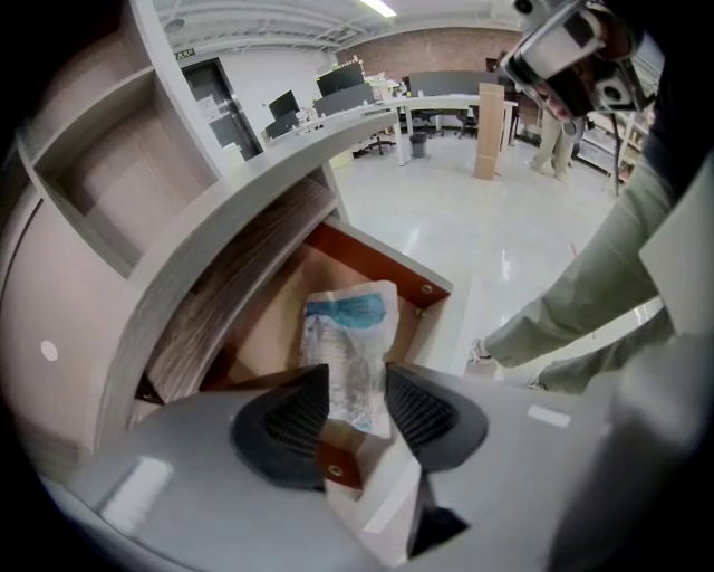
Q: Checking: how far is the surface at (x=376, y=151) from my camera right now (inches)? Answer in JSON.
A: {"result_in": 93.7}
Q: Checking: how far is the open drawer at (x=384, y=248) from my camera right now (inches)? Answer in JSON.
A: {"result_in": 5.7}
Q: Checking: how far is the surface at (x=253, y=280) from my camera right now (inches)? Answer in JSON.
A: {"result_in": 3.9}
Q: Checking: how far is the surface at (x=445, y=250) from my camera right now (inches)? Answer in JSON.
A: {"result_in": 36.7}
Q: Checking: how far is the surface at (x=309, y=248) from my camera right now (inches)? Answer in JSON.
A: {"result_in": 7.3}
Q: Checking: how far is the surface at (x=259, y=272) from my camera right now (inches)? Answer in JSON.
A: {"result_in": 4.0}
